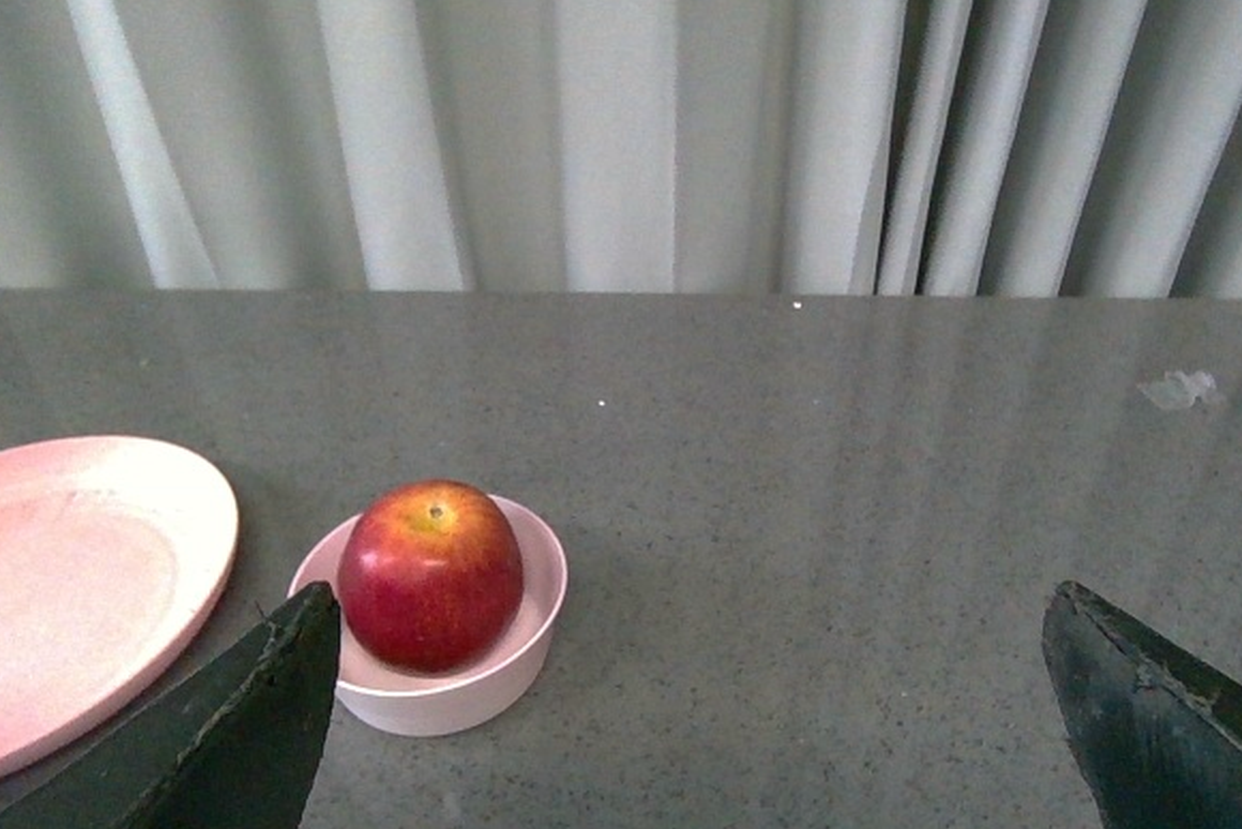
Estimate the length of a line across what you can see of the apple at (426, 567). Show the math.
Real span ≈ 7.9 cm
Opposite edges: (400, 487), (459, 665)
Apparent span = √((459 - 400)² + (665 - 487)²) = 188 px
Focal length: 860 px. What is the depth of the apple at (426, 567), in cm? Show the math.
Distance from the camera = focal length × real span / apparent span = 860 × 7.9 / 188 = 36.1 cm
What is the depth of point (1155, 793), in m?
0.082
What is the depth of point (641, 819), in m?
0.328
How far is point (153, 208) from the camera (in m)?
0.704
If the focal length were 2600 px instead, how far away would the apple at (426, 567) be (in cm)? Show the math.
Distance from the camera = focal length × real span / apparent span = 2600 × 7.9 / 188 = 109.3 cm
